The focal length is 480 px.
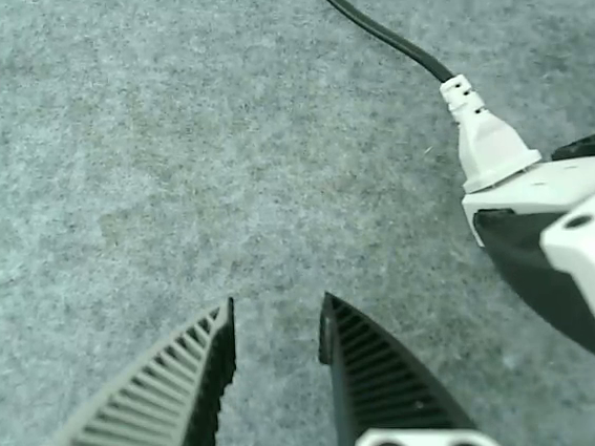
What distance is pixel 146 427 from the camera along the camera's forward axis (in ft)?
0.279

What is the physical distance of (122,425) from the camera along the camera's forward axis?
0.278ft

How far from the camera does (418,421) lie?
79 mm

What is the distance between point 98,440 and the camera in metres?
0.081

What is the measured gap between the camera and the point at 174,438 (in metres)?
0.082
